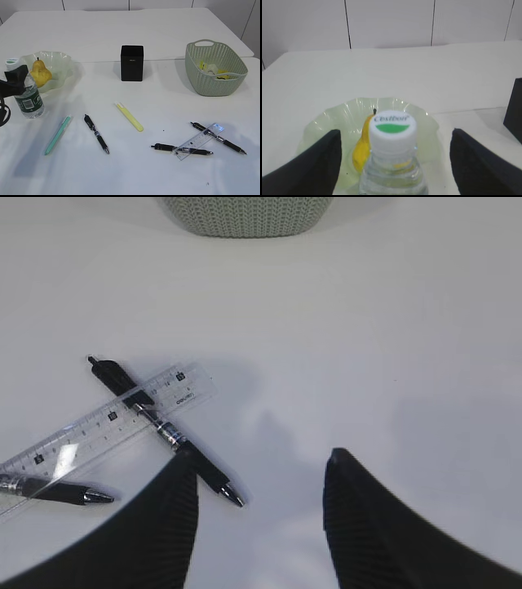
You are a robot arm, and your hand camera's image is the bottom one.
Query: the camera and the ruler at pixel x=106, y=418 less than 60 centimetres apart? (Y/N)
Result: Y
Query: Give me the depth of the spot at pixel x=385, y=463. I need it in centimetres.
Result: Estimated at 26.0 centimetres.
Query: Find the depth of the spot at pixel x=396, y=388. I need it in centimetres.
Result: Around 27.9 centimetres.
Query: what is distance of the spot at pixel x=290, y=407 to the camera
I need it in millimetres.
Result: Around 274 millimetres.
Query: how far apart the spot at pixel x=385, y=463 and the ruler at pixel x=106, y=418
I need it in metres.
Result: That's roughly 0.183 metres.
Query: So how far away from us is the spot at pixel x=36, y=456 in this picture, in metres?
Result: Maybe 0.251 metres.
